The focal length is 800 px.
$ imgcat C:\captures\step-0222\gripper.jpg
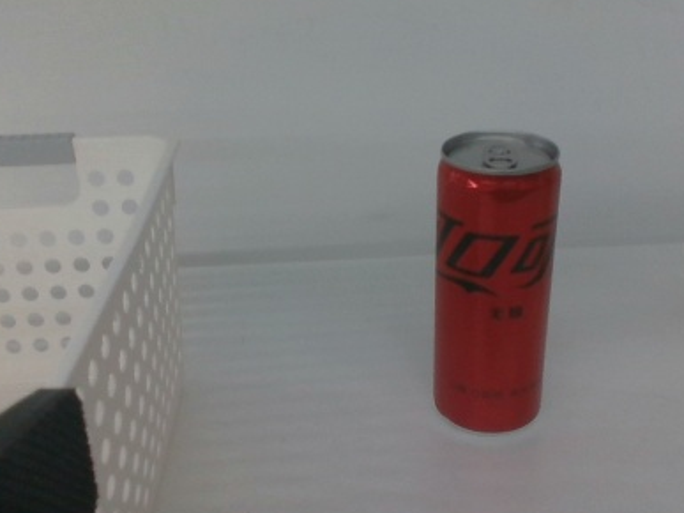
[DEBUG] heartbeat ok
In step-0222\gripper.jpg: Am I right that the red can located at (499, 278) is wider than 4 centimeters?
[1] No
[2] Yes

2

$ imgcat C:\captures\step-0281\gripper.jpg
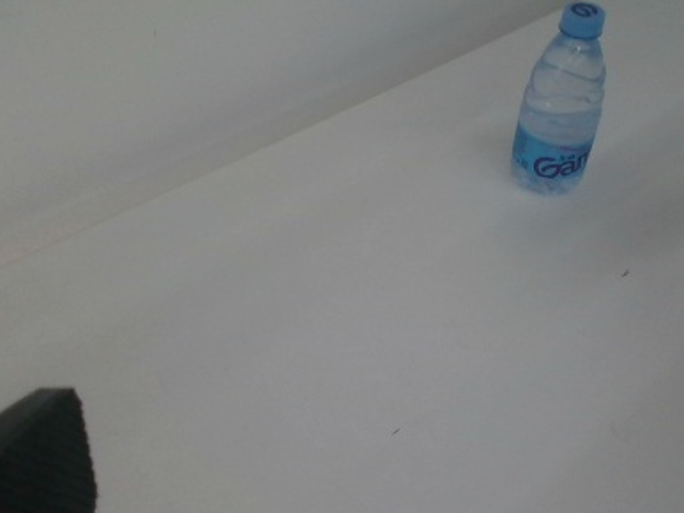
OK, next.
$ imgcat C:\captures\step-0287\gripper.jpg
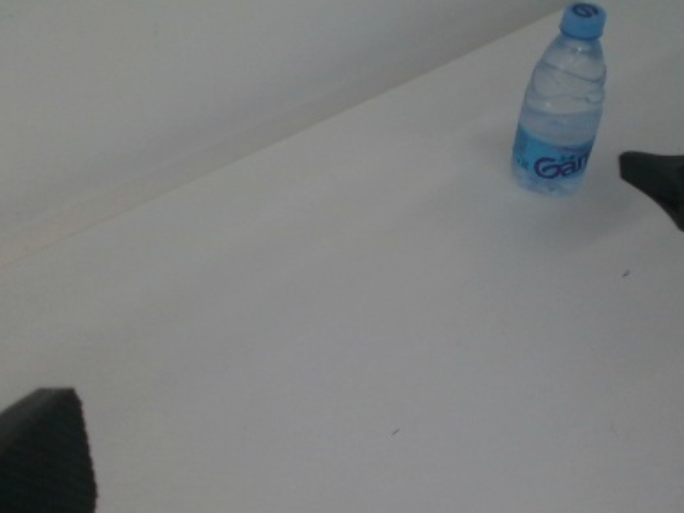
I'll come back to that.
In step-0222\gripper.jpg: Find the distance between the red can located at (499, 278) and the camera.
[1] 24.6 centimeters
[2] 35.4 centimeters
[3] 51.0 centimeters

2

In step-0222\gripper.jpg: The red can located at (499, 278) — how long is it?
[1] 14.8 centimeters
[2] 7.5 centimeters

1

